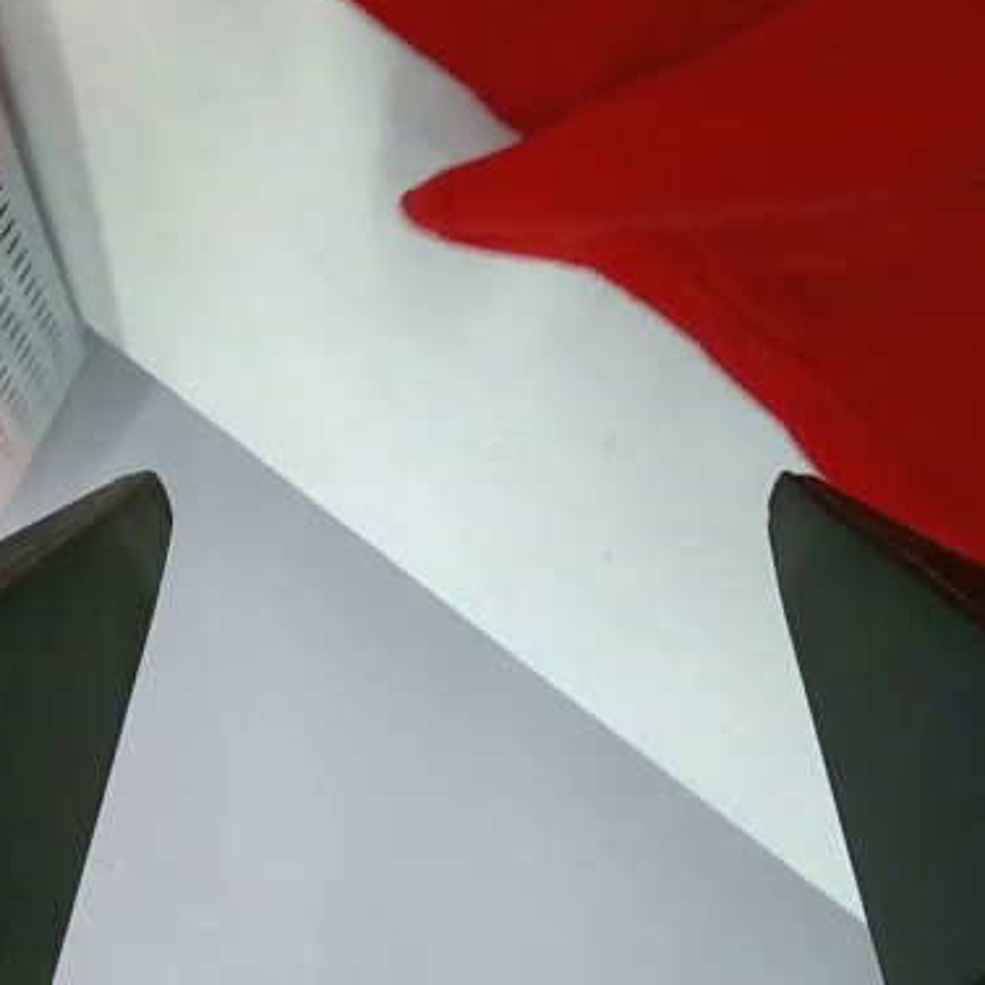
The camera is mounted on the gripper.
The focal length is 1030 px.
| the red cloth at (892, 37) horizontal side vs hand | Right. |
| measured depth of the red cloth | 4.4 inches. |
